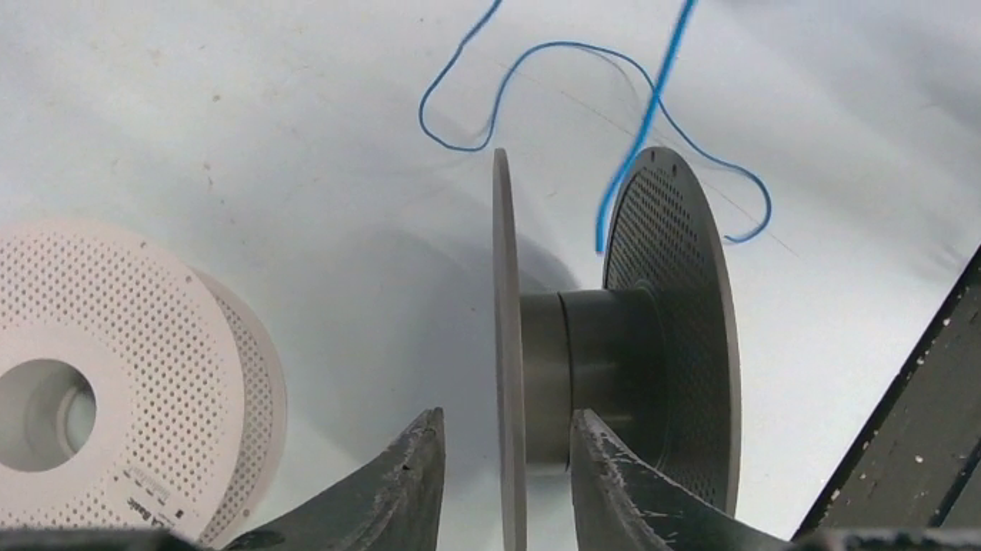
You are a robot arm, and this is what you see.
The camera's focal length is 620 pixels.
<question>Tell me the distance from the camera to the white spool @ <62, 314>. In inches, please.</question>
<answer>11.9</answer>
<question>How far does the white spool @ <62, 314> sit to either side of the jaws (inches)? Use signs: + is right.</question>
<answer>-8.8</answer>
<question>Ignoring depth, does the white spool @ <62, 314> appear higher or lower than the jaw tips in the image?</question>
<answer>higher</answer>
